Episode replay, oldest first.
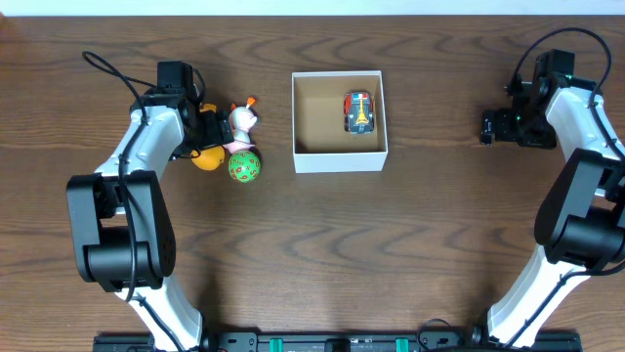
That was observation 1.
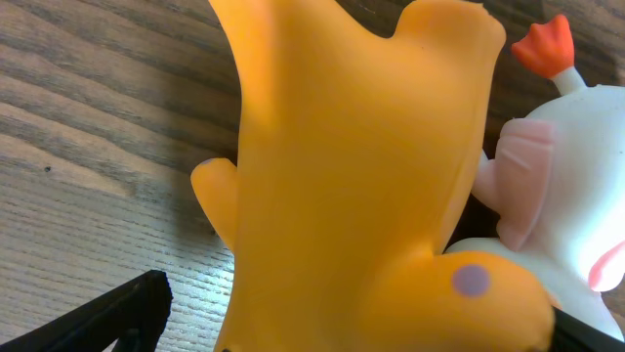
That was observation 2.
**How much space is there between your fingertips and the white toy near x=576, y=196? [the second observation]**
Roughly 8.0 centimeters.

